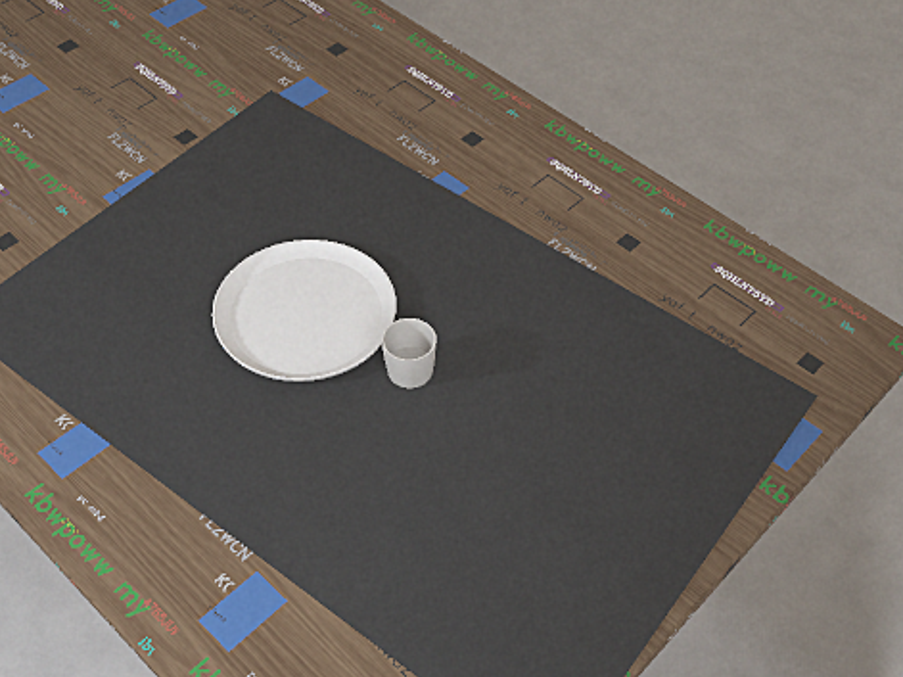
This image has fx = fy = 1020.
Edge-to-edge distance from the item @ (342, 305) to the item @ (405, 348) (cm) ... 1.0 cm
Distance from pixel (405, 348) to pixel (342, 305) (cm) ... 7.9 cm
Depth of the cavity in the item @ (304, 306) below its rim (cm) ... 1.0 cm
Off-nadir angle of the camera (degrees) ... 39°
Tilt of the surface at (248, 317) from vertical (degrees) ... 90°
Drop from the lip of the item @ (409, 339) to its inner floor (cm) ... 3.5 cm
